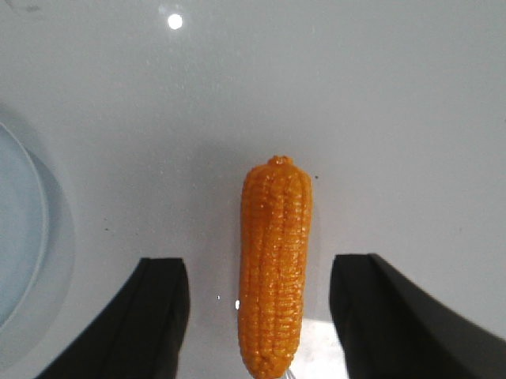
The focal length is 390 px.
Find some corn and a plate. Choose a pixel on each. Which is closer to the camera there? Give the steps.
Corn: pixel (277, 204), depth ≈ 22.0 cm
Plate: pixel (24, 204), depth ≈ 26.8 cm
Comparison: 22.0 < 26.8
Closer: corn
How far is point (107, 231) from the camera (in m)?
0.266
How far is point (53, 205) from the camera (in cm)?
26.8
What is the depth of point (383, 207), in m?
0.264
